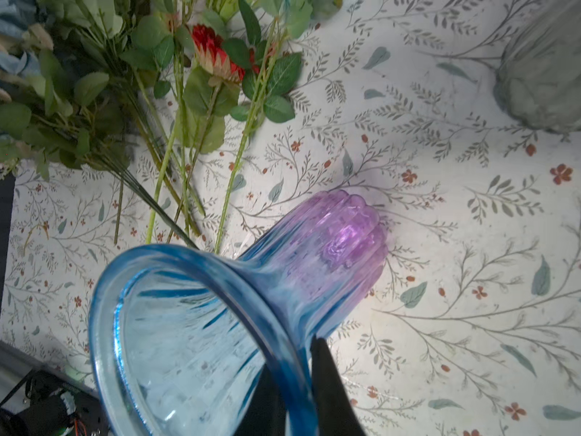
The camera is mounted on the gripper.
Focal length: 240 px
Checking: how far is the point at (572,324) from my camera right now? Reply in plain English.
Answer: Roughly 8.2 in from the viewpoint.
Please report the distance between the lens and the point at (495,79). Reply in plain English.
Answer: 9.1 in from the camera.
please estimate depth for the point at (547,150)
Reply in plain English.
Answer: It's about 8.5 in away.
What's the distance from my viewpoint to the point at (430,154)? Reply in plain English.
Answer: Somewhere near 10.0 in.
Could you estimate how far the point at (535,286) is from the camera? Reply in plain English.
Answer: 8.6 in.
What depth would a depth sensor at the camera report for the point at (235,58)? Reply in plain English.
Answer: The camera is 10.9 in from the point at (235,58).
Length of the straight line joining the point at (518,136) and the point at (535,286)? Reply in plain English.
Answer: Approximately 5.2 in.
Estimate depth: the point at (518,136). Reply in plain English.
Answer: 8.8 in, roughly.
